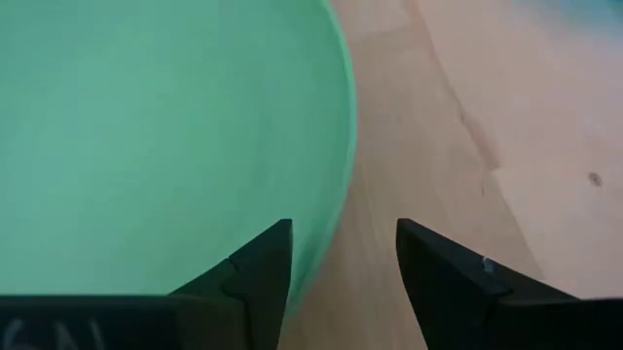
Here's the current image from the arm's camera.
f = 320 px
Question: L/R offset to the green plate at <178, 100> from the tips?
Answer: 3.3 in left

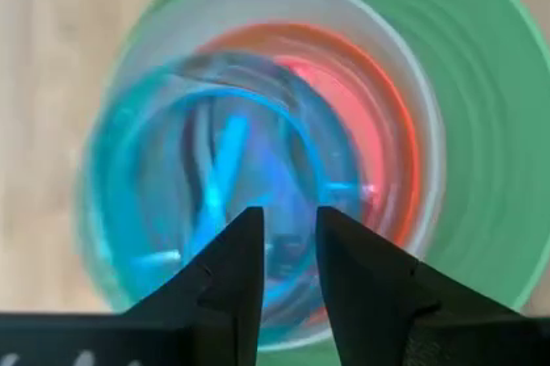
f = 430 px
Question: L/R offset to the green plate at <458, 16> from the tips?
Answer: 3.7 in right

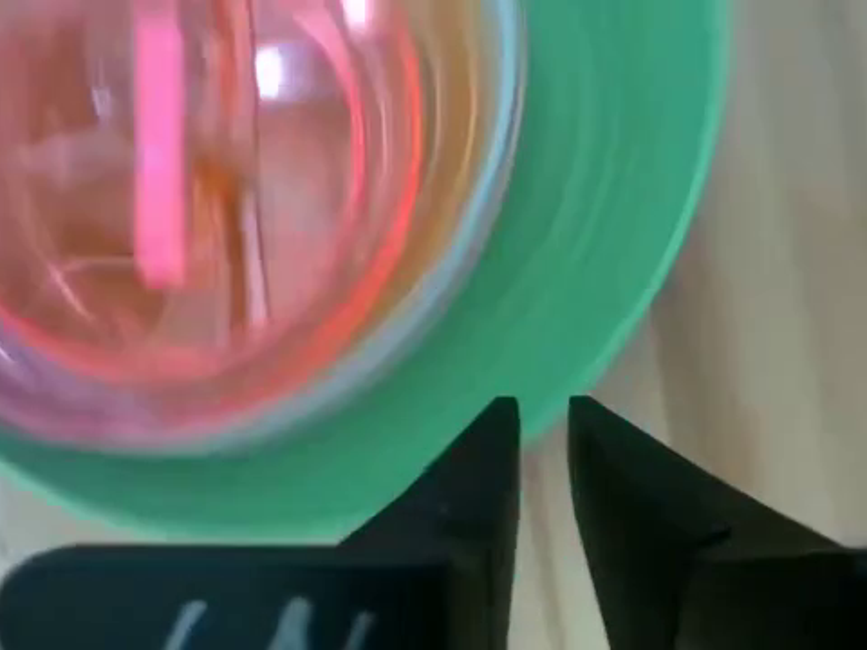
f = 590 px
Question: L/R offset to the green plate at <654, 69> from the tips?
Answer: 1.4 in right

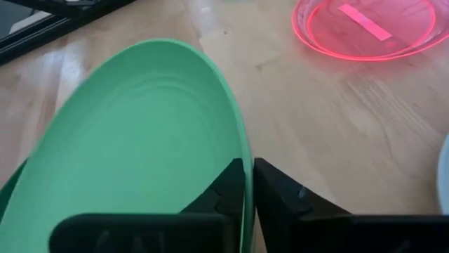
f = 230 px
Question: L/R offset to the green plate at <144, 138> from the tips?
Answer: 2.9 in left

